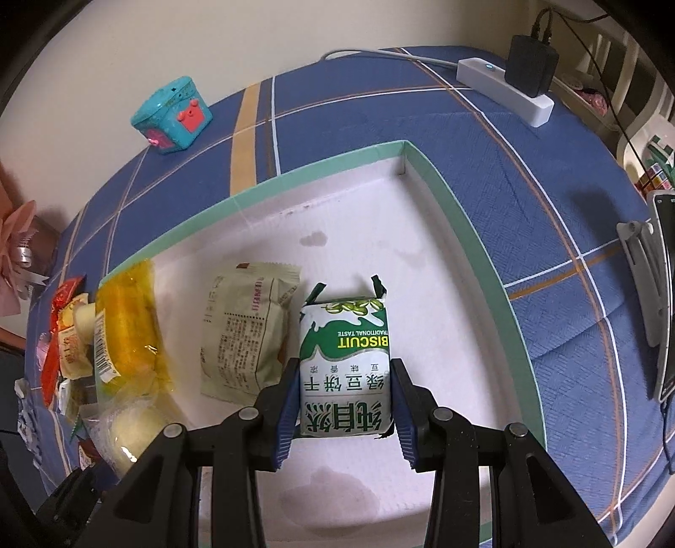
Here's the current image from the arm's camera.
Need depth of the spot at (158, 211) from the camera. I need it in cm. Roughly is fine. 21 cm.
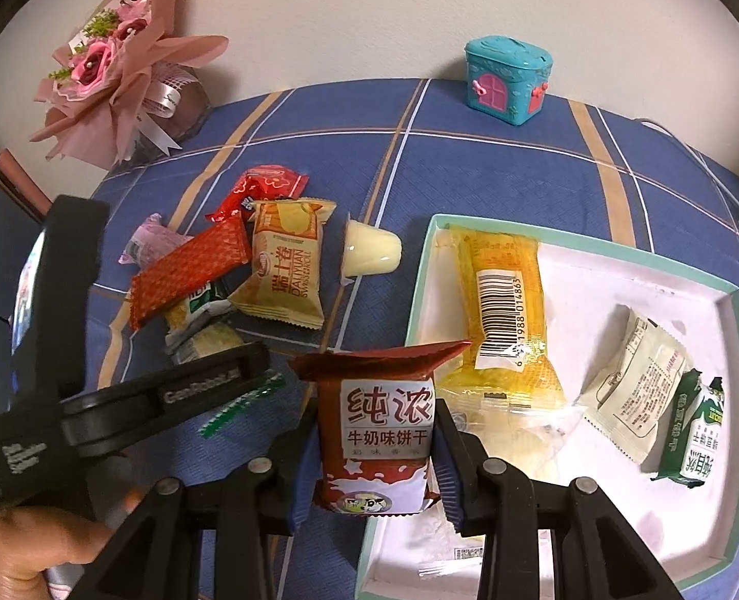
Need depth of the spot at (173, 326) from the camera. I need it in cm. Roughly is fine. 20 cm.
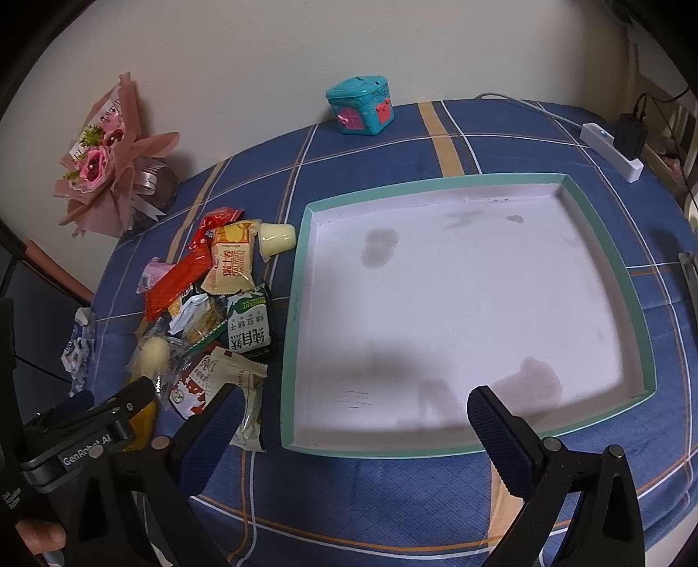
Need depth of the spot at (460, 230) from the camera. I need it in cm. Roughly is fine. 23 cm.
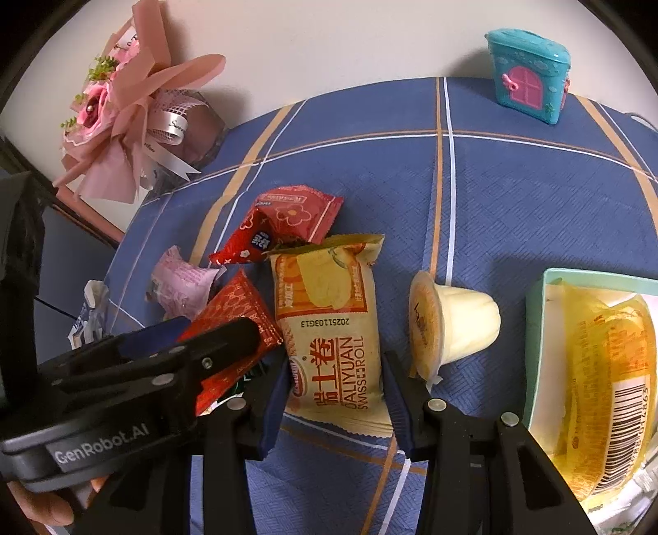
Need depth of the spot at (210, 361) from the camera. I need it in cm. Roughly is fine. 9 cm.
